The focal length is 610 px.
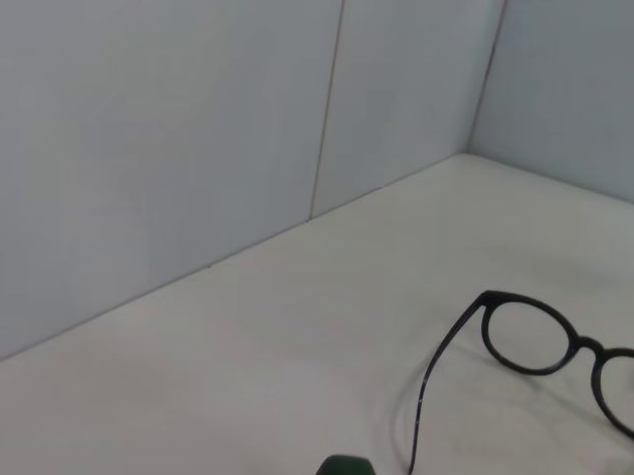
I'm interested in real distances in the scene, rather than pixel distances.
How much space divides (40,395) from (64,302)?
0.06 m

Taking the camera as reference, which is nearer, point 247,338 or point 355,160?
point 247,338

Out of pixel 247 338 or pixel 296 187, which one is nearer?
pixel 247 338

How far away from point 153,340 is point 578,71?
0.64 meters

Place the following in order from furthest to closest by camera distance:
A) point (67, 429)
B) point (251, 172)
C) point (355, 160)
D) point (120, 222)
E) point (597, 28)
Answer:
point (597, 28), point (355, 160), point (251, 172), point (120, 222), point (67, 429)

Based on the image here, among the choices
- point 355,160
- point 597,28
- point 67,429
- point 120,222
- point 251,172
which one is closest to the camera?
point 67,429

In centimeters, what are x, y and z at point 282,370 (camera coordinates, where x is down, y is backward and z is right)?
(8.5, -39.3, -2.2)

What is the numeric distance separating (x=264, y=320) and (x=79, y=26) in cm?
22.3

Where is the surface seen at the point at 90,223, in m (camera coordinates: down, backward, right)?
(-0.008, -0.377, -0.138)

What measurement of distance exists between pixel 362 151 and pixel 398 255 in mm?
134

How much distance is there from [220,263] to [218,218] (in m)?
0.04

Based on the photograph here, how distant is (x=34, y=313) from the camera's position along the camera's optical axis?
1.210 feet

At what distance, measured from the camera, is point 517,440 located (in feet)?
1.21

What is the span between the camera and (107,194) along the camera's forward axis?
380mm

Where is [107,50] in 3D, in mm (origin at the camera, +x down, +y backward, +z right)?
(-103, -339, -114)

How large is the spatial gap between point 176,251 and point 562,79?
581 mm

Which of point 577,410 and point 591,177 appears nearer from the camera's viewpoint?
point 577,410

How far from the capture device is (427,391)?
39.5cm

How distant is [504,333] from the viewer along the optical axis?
47.1 centimetres

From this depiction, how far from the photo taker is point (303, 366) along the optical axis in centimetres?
39.9

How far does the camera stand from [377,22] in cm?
57.2

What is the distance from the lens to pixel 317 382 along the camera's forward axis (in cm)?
38.8

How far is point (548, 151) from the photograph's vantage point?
836mm
